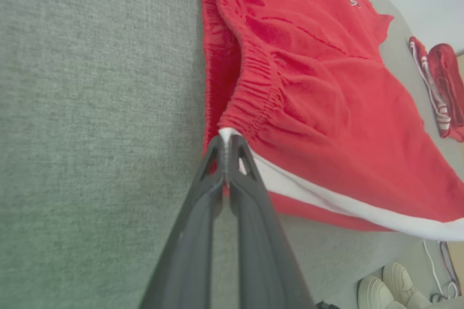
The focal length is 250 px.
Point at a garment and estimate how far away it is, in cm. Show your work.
Location: (437, 64)
Opposite edges: (429, 92), (461, 80)
Span in the image = √((461 - 429)² + (92 - 80)²) = 34 px
Actual span ≈ 5.5 cm
Distance = focal length × actual span / span in the image = 250 × 5.5 / 34 = 40.4 cm
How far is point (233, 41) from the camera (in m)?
0.152
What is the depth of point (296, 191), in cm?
15.8
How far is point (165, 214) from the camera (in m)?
0.116
